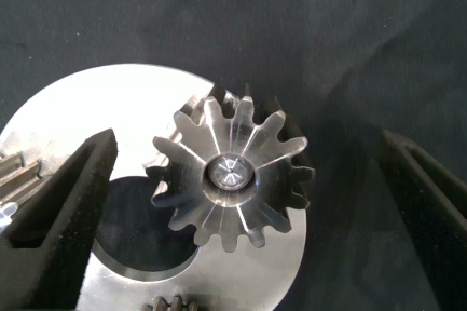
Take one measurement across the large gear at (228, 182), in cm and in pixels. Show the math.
Actual size ≈ 4.1 cm
Opposite edges: (217, 233), (247, 96)
Apparent size = √((247 − 217)² + (233 − 96)²) = 140 px
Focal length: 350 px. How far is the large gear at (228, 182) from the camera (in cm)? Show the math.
Depth = focal length × actual size / apparent size = 350 × 4.1 / 140 = 10.2 cm
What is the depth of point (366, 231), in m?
0.151
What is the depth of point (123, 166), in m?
0.143
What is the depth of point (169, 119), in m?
0.134
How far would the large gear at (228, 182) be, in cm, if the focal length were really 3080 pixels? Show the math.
Depth = focal length × actual size / apparent size = 3080 × 4.1 / 140 = 90.2 cm
